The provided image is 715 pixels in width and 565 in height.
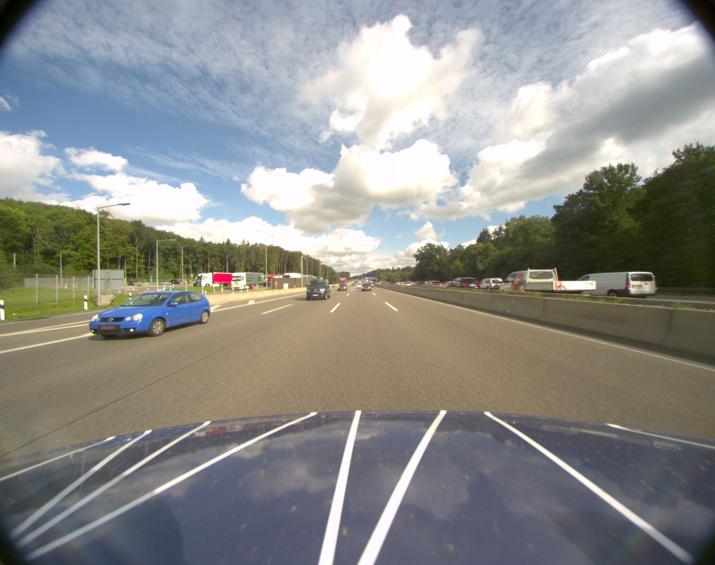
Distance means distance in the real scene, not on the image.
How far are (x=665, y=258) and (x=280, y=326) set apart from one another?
42.3 meters

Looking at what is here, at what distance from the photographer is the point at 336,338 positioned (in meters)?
7.59

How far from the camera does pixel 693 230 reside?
27.5 meters

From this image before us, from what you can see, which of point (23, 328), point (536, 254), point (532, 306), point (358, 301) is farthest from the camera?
point (536, 254)

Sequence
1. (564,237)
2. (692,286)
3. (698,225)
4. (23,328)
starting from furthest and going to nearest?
(564,237) > (698,225) > (692,286) > (23,328)

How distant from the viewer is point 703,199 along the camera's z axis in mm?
28191

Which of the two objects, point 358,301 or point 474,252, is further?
point 474,252

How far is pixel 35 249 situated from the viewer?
7827 cm

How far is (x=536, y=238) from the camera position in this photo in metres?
53.7

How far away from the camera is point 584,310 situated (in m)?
7.17

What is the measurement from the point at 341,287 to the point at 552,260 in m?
39.6

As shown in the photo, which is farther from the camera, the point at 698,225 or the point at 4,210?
the point at 4,210

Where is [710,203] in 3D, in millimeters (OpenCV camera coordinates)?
(35742, -8283, 25517)

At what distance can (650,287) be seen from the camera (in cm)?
1525

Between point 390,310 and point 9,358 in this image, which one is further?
point 390,310

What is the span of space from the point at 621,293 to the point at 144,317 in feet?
82.4

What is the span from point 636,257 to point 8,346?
2037 inches

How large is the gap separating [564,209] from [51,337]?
194 ft

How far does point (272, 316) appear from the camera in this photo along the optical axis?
13.2m

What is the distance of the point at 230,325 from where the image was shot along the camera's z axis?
10.6 metres

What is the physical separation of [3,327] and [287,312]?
13.3m

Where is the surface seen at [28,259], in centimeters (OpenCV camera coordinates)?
(-10113, -799, 7678)

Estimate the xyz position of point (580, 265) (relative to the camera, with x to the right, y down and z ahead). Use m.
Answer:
(34.74, -3.13, 39.36)
